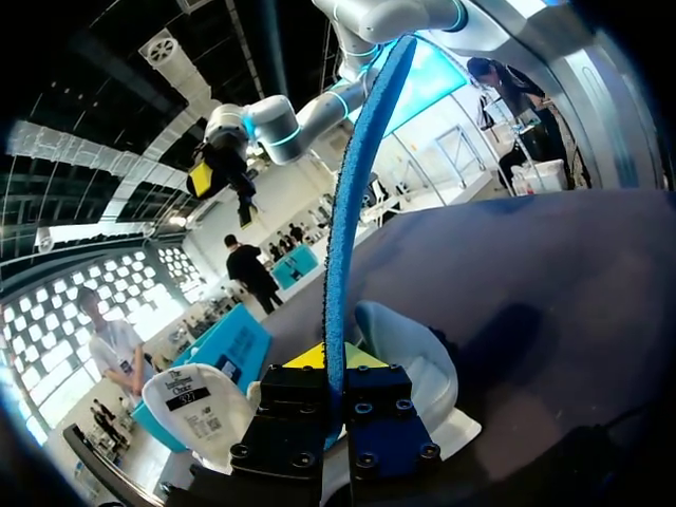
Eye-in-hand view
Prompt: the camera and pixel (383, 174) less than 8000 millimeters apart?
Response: yes

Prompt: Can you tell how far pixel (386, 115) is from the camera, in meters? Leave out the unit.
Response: 0.061

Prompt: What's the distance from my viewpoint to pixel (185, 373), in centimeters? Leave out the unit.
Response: 11.5

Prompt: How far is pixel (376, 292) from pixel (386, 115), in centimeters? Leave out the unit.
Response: 39.1

